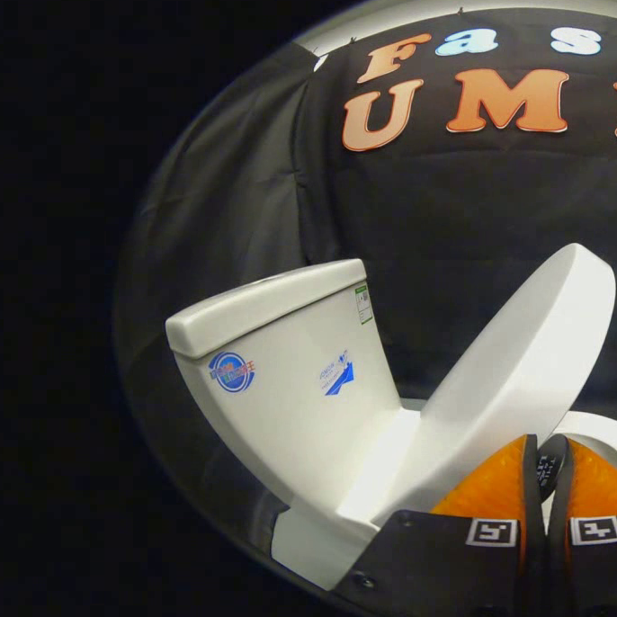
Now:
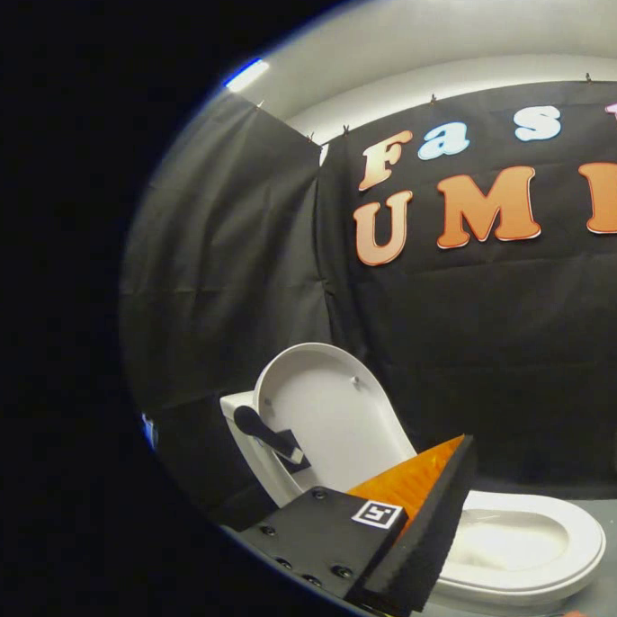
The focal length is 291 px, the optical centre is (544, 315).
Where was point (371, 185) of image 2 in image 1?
[372, 77]
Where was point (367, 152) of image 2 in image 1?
[373, 53]
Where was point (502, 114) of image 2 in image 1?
[538, 28]
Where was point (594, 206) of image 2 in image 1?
out of view
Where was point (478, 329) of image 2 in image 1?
[480, 220]
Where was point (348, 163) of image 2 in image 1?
[347, 67]
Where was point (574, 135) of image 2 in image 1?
[612, 58]
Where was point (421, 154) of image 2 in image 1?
[439, 51]
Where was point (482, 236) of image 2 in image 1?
[501, 124]
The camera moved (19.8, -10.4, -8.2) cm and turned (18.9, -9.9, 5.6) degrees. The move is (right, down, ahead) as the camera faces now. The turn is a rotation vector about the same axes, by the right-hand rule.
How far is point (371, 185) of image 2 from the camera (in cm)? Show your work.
In image 1: (372, 77)
Lens distortion: too large to triangulate
Depth by eye ≈ 125.1 cm
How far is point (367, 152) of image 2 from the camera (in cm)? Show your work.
In image 1: (373, 53)
Lens distortion: too large to triangulate
Depth by eye ≈ 125.9 cm
